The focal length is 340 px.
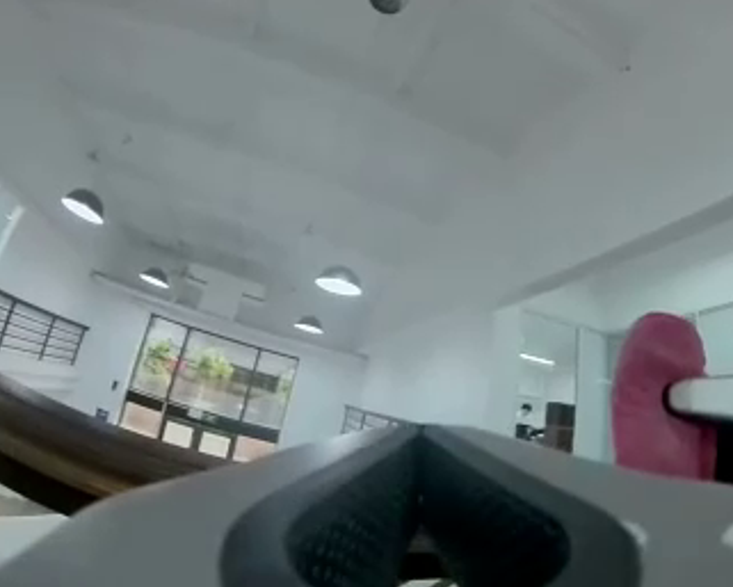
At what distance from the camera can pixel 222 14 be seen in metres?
2.13

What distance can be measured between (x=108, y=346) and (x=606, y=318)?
7.88 meters

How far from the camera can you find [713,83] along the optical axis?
101.3 cm

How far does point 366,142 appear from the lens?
10.329ft

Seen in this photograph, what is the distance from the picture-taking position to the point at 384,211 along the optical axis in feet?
13.15

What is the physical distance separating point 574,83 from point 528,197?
0.97 meters

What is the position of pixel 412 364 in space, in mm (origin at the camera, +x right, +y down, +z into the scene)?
(598, 958, 4578)

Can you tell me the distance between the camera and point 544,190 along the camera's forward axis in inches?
90.16

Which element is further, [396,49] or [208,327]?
[208,327]

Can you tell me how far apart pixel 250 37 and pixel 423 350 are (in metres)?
3.79

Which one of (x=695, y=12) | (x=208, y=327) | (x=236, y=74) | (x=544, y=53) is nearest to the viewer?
(x=695, y=12)

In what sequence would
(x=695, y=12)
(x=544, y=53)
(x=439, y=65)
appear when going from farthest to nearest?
(x=439, y=65) > (x=544, y=53) > (x=695, y=12)

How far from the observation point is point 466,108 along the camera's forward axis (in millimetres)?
2548

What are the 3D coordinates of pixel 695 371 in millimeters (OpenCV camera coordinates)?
(218, 58, 170)

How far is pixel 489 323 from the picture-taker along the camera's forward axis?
3072mm

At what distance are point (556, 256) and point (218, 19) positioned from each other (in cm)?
308.0

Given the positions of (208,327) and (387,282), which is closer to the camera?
(387,282)

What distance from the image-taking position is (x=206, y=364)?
644.7 cm

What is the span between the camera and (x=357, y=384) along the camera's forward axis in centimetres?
677.1

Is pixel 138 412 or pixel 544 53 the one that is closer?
pixel 544 53

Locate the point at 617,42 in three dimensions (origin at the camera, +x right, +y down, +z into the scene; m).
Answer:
(1.659, -1.703, 1.610)

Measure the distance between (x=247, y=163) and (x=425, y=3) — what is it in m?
2.56

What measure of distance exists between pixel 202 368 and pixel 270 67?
18.330ft
